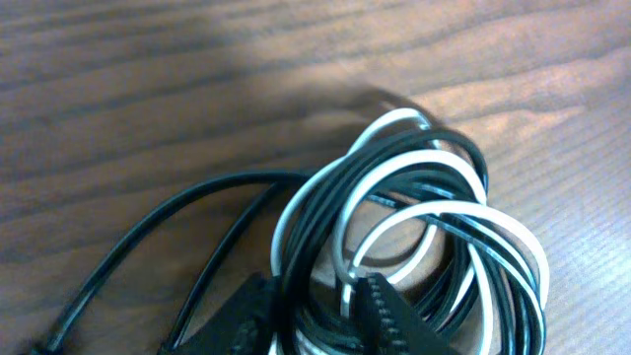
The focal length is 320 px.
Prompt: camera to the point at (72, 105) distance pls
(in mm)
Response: 94 mm.

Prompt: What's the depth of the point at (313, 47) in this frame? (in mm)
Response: 115 mm.

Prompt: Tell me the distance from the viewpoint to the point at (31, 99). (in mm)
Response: 91 mm.

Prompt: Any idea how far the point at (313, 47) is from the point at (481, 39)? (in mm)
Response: 76 mm.

